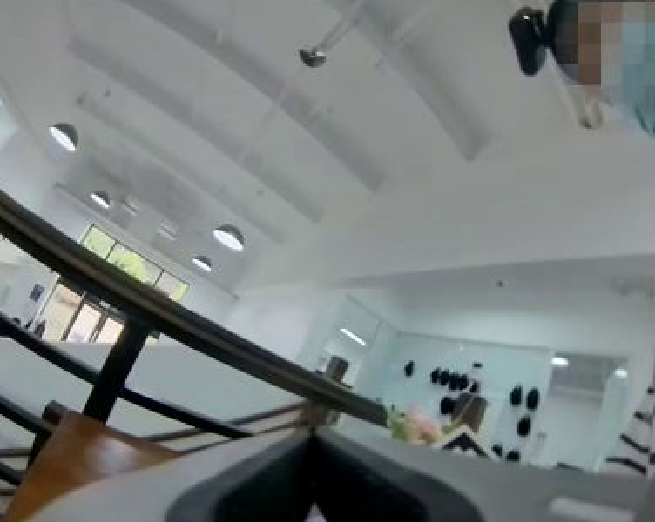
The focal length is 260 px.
I'd like the distance from the camera to the spot at 418,185. Answer in feet.
12.1 ft
Compared with the spot at 542,348, is the spot at 457,244 farther from the camera?
No
What's the camera's distance to the spot at 452,153 (feet)?
10.8 ft
From the spot at 452,153, how far is the spot at 340,61 (feet)?
5.8 ft
Is the spot at 446,105 more distant from the camera than 20 ft?
No
